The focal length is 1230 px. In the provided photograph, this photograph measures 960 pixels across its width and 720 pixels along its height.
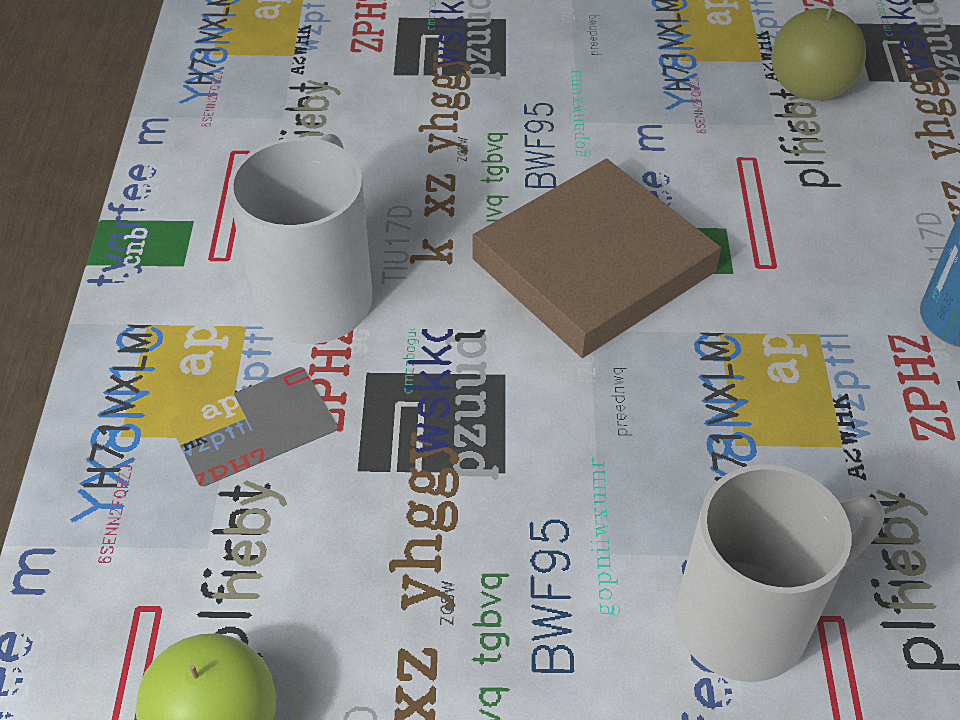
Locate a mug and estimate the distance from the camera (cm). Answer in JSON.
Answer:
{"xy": [307, 260], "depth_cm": 70.7}

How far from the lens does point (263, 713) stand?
0.571 metres

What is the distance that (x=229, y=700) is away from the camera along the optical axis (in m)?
0.559

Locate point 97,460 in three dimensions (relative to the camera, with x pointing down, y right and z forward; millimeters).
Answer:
(58, -219, 708)

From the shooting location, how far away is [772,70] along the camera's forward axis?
0.936 meters

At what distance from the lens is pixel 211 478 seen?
27.55 inches

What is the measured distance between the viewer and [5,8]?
242.4 cm

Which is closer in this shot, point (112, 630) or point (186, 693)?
point (186, 693)

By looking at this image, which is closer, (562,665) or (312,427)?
(562,665)

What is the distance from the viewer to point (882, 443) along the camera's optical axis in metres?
0.719

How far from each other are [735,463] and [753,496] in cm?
9.7

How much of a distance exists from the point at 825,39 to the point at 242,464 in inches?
19.69

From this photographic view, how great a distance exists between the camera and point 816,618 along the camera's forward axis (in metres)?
0.592

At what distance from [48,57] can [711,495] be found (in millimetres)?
2071

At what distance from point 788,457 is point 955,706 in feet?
0.531

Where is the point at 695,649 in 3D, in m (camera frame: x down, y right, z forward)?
(0.147, 0.110, 0.628)

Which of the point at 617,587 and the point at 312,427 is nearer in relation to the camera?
the point at 617,587

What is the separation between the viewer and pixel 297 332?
756mm
